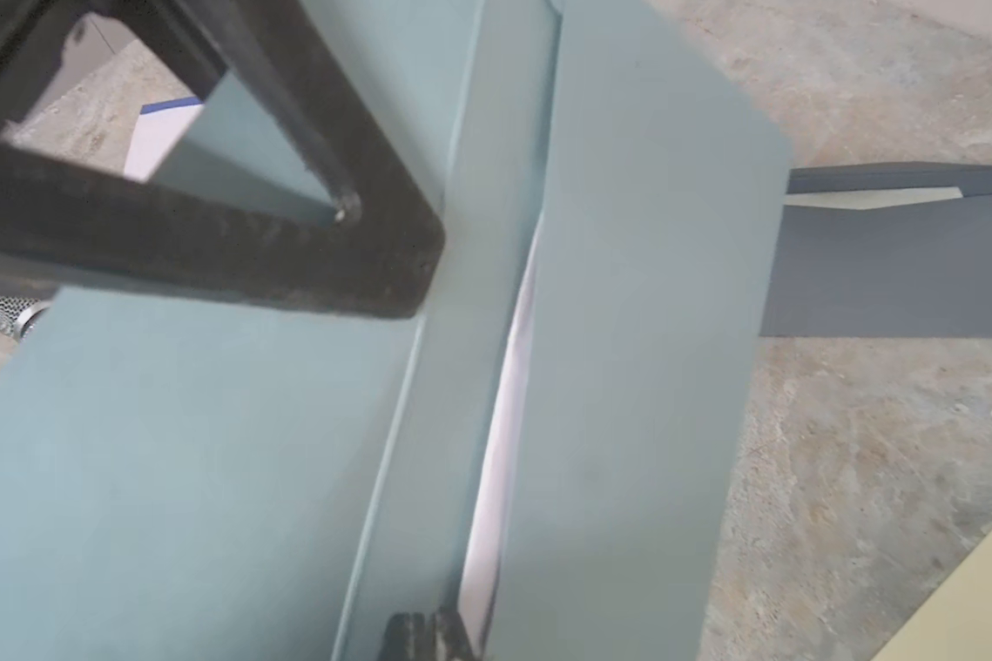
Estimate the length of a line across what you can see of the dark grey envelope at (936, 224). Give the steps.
Physical span ≈ 11.2 cm
Opposite edges: (936, 337), (937, 162)
Apparent span = √((937 - 936)² + (337 - 162)²) = 175 px
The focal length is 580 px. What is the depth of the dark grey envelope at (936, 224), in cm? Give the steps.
Distance = focal length · physical span / apparent span = 580 · 11.2 / 175 = 37.1 cm
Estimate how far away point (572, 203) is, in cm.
11.7
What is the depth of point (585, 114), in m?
0.120
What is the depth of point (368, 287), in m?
0.083
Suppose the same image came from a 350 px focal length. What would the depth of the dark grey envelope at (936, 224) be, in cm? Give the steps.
Distance = focal length · physical span / apparent span = 350 · 11.2 / 175 = 22.4 cm
